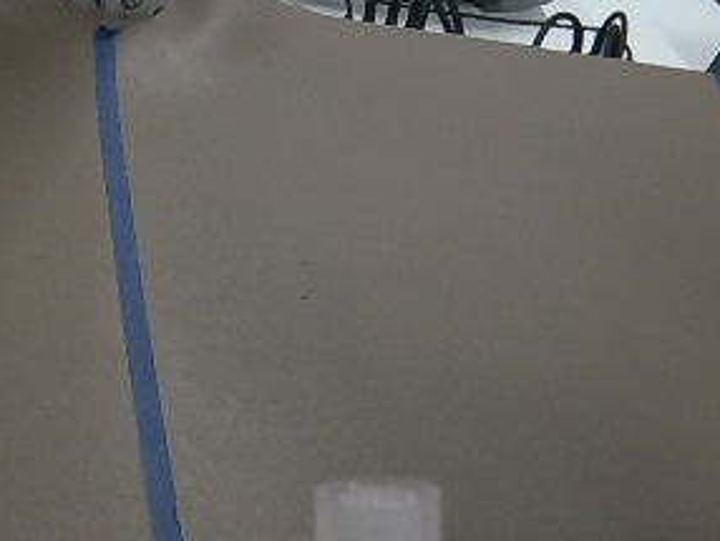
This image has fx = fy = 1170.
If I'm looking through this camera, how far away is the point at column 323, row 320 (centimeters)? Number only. 48.7
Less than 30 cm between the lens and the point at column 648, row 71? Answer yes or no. No.
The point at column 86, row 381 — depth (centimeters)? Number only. 42.5
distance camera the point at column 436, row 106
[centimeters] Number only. 62.2
